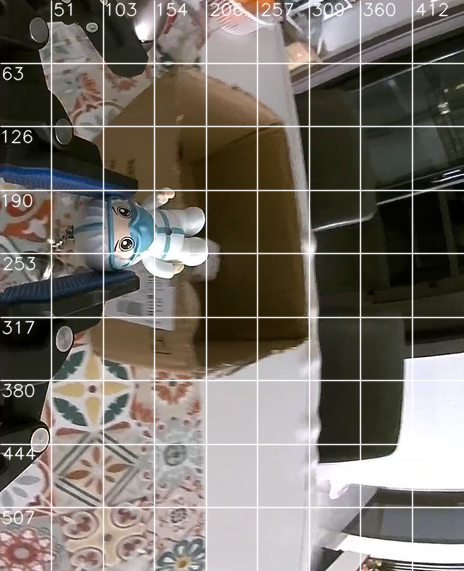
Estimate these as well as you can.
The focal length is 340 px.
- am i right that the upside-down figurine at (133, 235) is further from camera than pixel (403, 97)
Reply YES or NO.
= NO.
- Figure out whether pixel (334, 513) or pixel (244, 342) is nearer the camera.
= pixel (244, 342)
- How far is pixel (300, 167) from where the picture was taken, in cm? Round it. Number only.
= 67
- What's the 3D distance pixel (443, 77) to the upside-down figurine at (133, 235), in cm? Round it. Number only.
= 185
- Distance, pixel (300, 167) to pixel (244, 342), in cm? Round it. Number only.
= 46
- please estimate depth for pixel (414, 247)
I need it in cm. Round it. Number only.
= 293
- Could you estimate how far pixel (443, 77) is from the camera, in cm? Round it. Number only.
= 122
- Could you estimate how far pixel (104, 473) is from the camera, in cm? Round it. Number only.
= 30
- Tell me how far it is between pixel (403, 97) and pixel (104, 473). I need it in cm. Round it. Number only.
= 187
